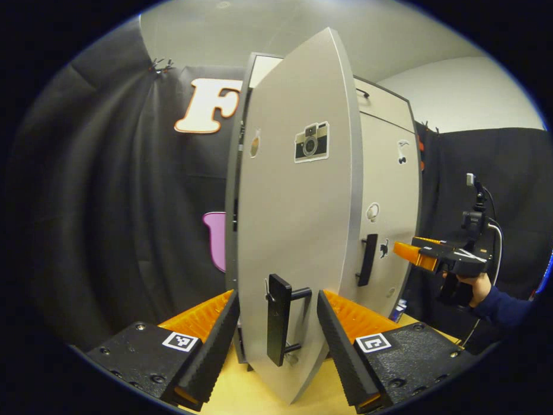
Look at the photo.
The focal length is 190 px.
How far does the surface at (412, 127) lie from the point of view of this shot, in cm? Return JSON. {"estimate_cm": 41.7}
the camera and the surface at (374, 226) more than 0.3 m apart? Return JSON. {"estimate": true}
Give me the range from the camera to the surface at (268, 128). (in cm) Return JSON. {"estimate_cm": 23.5}
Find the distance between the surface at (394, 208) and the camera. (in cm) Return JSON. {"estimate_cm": 39.7}
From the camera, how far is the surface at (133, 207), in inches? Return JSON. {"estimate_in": 18.7}
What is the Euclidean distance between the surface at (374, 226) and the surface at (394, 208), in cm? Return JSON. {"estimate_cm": 8.3}
